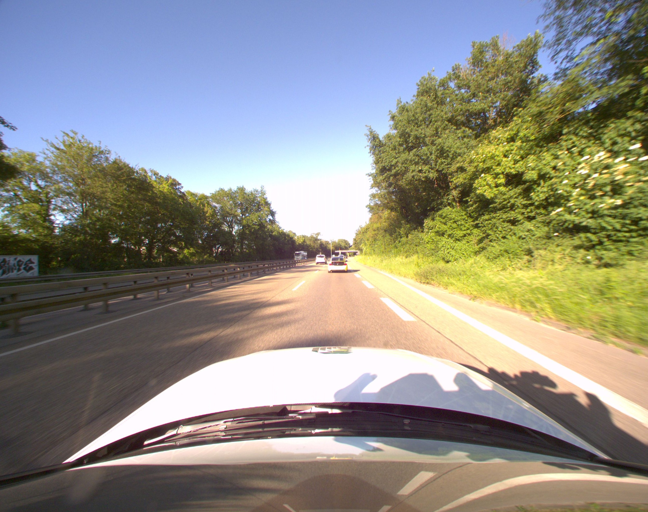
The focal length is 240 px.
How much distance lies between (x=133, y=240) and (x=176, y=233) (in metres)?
6.53

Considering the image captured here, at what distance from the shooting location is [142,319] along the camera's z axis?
597 centimetres

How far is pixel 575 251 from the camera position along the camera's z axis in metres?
9.17

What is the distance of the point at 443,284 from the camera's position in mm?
10563

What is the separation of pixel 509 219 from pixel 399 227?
69.2ft

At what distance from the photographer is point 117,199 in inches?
945

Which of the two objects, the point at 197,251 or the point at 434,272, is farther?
the point at 197,251

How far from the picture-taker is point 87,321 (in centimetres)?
589

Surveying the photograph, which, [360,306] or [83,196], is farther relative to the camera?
[83,196]

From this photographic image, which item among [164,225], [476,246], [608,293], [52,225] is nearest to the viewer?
[608,293]

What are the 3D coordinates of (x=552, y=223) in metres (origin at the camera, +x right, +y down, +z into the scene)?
(9.57, -1.32, 10.35)

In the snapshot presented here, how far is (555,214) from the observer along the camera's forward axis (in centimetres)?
919

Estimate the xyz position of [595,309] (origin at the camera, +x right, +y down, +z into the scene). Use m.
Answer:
(5.33, 1.07, 4.84)

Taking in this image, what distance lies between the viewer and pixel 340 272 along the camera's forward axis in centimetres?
2138

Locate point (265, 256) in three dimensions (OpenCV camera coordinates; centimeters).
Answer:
(-1932, 63, 7405)

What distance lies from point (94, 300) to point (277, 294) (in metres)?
5.28

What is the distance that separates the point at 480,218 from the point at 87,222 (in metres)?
32.8

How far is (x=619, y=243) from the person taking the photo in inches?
307

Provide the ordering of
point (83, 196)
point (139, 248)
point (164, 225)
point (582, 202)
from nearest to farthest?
point (582, 202) < point (83, 196) < point (139, 248) < point (164, 225)

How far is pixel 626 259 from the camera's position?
7382 mm

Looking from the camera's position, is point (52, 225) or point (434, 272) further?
point (52, 225)

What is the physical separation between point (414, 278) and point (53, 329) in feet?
47.4

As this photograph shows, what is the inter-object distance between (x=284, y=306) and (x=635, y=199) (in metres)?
10.7
